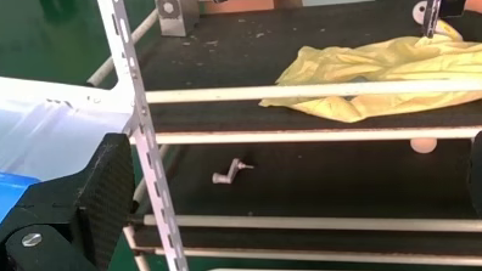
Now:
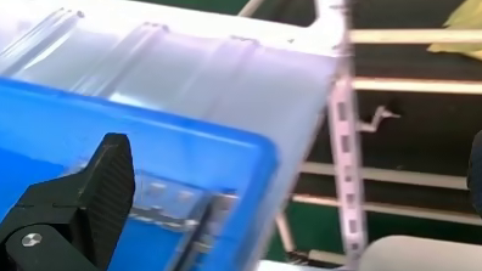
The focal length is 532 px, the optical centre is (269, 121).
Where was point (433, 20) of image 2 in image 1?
[268, 78]
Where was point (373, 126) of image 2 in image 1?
[228, 178]
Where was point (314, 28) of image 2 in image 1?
[117, 89]
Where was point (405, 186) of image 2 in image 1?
[257, 230]
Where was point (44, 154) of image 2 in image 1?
out of view
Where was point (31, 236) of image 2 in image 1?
on the gripper
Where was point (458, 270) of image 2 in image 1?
out of view
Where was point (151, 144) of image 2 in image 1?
out of view
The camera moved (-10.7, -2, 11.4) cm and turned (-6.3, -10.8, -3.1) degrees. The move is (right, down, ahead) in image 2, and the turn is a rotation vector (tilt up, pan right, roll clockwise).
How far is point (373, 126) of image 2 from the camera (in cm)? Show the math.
Match in image 1: (228, 178)
Lens distortion: small
Corrected for the turn = (228, 178) rotated by (6.3, 10.8, 3.1) degrees = (327, 120)
Shift in x = 327 - 373 = -46 px
Pixels from centre = 327 - 269 = 58 px
Depth = (focal length * move right - pixels from centre * move ahead) / shift = (532 * (-10.7) - 58 * 11.4) / (-46) = (-5692.4 - 661.2) / (-46) = -6353.6 / (-46) = 138.1 cm
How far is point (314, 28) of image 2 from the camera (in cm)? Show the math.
Match in image 1: (117, 89)
Lens distortion: small
Corrected for the turn = (117, 89) rotated by (6.3, 10.8, 3.1) degrees = (223, 26)
Shift in x = 223 - 314 = -91 px
Pixels from centre = 223 - 269 = -46 px
Depth = (focal length * move right - pixels from centre * move ahead) / shift = (532 * (-10.7) - (-46) * 11.4) / (-91) = (-5692.4 - (-524.4)) / (-91) = -5168 / (-91) = 56.8 cm
